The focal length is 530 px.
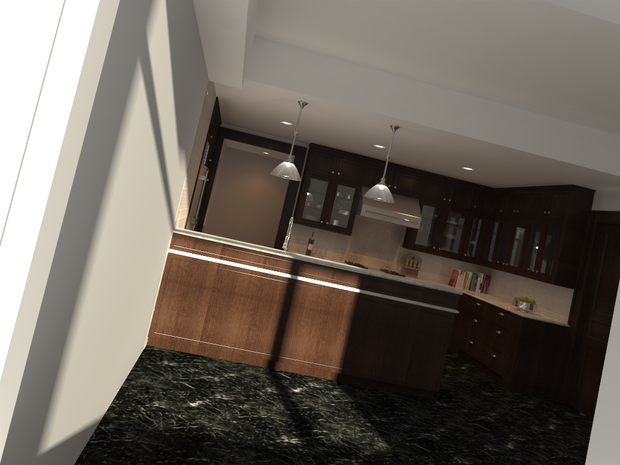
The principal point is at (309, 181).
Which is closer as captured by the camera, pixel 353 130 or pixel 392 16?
pixel 392 16

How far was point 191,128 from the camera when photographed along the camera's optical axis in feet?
14.4

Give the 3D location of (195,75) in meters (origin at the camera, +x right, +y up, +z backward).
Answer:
(-0.82, 0.76, -3.86)

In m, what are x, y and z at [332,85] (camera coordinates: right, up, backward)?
(0.21, 0.91, -5.08)

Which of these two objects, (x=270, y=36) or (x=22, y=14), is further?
(x=270, y=36)

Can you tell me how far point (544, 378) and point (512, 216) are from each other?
2.33 meters

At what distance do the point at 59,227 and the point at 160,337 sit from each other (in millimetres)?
3929

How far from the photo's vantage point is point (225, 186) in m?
11.7

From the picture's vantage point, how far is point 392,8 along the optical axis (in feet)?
12.1

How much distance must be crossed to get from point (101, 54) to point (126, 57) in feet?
2.09

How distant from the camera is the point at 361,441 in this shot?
3821mm

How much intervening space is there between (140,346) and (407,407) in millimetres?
2410

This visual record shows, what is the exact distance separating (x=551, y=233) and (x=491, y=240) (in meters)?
1.51

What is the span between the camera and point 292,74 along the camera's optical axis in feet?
16.5

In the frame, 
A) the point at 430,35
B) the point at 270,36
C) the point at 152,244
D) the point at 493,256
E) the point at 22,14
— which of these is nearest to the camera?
the point at 22,14

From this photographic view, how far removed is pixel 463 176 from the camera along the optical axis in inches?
317

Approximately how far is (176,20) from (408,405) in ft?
13.0

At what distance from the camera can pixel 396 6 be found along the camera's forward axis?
364cm

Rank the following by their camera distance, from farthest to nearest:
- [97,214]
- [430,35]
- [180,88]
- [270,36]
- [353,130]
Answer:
1. [353,130]
2. [270,36]
3. [430,35]
4. [180,88]
5. [97,214]

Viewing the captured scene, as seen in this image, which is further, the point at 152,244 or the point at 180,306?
the point at 180,306

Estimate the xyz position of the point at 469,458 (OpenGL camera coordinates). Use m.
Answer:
(1.18, -2.05, -3.97)

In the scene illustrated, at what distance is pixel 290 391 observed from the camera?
454 cm

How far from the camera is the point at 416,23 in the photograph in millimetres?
3833
